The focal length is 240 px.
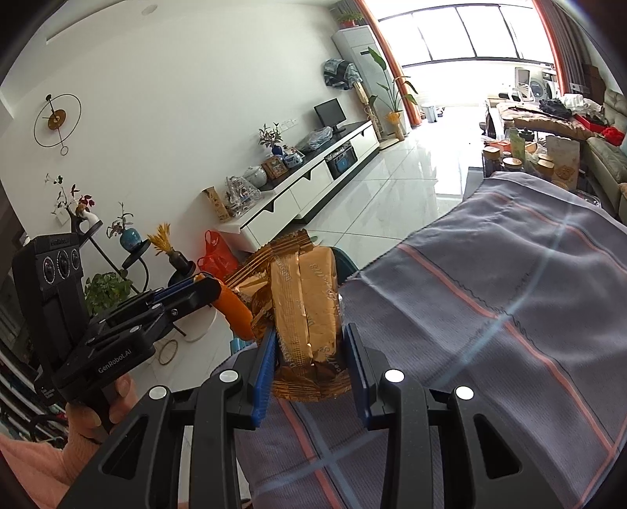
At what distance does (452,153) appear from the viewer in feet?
6.156

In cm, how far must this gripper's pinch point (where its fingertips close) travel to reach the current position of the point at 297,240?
5.7

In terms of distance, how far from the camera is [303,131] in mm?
2123

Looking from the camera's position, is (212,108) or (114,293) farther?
(212,108)

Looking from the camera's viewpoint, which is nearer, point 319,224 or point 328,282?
point 328,282

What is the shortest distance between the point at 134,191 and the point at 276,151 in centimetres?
120.8

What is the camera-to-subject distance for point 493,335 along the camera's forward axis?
12.2 centimetres

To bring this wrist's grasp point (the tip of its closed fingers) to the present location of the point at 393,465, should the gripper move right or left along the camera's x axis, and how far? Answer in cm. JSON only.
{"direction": "right", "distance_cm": 2.0}

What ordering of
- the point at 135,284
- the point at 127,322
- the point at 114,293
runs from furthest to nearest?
1. the point at 135,284
2. the point at 114,293
3. the point at 127,322

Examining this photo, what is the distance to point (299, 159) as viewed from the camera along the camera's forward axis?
180.0 cm

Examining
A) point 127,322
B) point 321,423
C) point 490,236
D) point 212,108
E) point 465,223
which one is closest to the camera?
point 127,322

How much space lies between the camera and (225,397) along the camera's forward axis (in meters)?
0.067

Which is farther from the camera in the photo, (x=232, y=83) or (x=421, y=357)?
(x=232, y=83)

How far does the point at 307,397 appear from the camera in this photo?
0.108 m

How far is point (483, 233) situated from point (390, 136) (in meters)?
3.126

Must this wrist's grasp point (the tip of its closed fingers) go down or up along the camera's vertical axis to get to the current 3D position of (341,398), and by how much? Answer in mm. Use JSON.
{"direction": "down", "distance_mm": 51}

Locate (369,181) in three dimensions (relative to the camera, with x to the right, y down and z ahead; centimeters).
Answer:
(54.8, -80.7, 205.0)

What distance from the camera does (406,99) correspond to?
246.1 centimetres

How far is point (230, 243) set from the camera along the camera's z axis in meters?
1.720

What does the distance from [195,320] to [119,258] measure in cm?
70.2

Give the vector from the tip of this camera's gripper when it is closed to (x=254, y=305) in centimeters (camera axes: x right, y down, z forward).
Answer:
(-3.2, -1.6, 0.4)

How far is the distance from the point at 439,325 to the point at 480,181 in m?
1.027

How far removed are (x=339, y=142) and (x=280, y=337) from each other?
7.424 feet

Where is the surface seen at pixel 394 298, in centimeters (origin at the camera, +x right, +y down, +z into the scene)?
(6.9, 2.3, 18.7)

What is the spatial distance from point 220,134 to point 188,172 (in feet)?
1.365

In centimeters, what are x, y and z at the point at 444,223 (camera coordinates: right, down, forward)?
(14.0, -4.8, 21.9)

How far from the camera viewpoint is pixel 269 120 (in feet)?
6.064
